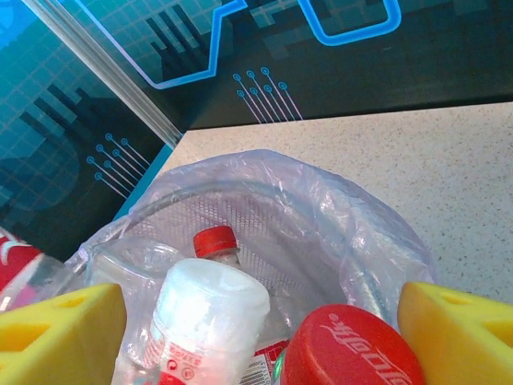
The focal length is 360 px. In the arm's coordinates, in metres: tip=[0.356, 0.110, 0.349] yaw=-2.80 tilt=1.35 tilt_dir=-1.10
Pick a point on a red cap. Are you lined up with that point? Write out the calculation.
Red cap: at (343, 345)
Where the gripper would land, going straight down: below the picture
Gap right in the picture ≈ 0.016 m
Gap up in the picture ≈ -0.011 m, after correcting for the viewing angle (in raw pixels, the point is above the landing spot)
Picture right, in the arm's axes = (cos(yaw), sin(yaw)) = (cos(-2.80), sin(-2.80)) = (-0.942, -0.335)
Picture up, in the arm's axes = (-sin(yaw), cos(yaw)) = (0.335, -0.942)
Move = gap right · picture right + gap up · picture up = 0.016 · (-0.942, -0.335) + (-0.011) · (0.335, -0.942) = (-0.019, 0.005) m
New position = tip + move = (0.356, 0.110) + (-0.019, 0.005) = (0.337, 0.115) m
Length of the move = √((-0.019)² + 0.005²) = 0.01965 m
Lined up (within 0.02 m)? 0.01965 < 0.02, so yes
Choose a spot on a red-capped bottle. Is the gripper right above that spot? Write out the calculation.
Red-capped bottle: at (215, 244)
Where the gripper would land, going straight down: below the picture
Gap right in the picture ≈ -0.082 m
Gap up in the picture ≈ 0.103 m
Picture right, in the arm's axes = (cos(yaw), sin(yaw)) = (cos(-2.80), sin(-2.80)) = (-0.942, -0.335)
Picture up, in the arm's axes = (-sin(yaw), cos(yaw)) = (0.335, -0.942)
Move = gap right · picture right + gap up · picture up = -0.082 · (-0.942, -0.335) + 0.103 · (0.335, -0.942) = (0.112, -0.070) m
New position = tip + move = (0.356, 0.110) + (0.112, -0.070) = (0.468, 0.040) m
Length of the move = √(0.112² + (-0.070)²) = 0.132 m
Lined up (within 0.02 m)? 0.132 ≥ 0.02, so no
